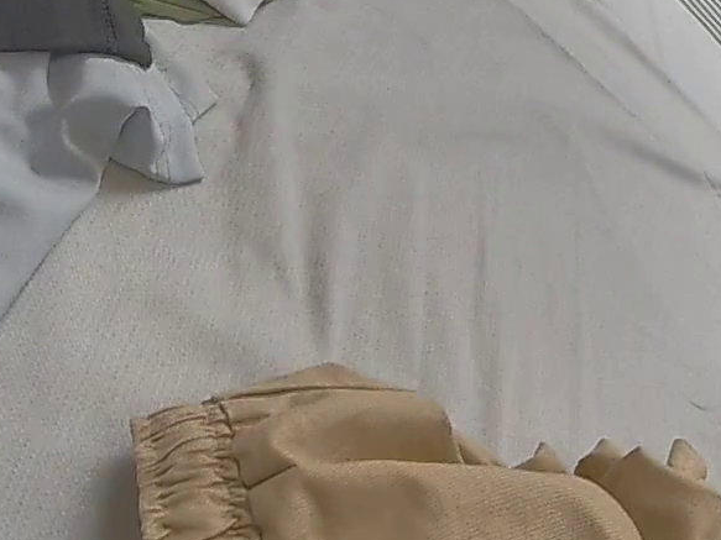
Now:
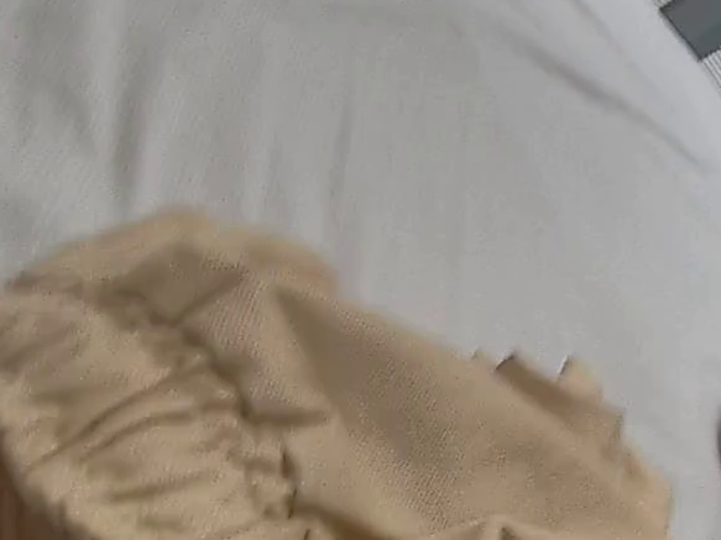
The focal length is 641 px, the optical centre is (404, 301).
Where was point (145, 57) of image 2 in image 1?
[322, 207]
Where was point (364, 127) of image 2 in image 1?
[496, 247]
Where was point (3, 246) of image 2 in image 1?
[236, 381]
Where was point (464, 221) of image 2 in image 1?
[581, 321]
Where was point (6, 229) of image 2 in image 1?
[237, 367]
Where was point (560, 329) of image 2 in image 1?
[668, 412]
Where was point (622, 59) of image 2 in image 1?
[712, 133]
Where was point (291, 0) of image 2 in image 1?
[428, 135]
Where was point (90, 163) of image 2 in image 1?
[292, 306]
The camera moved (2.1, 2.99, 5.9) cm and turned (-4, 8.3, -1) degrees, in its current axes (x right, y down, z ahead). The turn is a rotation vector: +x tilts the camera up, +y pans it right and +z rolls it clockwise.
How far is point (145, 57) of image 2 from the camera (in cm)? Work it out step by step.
In image 1: (322, 207)
Lens distortion: too large to triangulate
Depth by eye: about 23.6 cm
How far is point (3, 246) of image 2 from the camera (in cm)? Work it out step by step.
In image 1: (236, 381)
Lens distortion: too large to triangulate
Depth by eye: about 17.3 cm
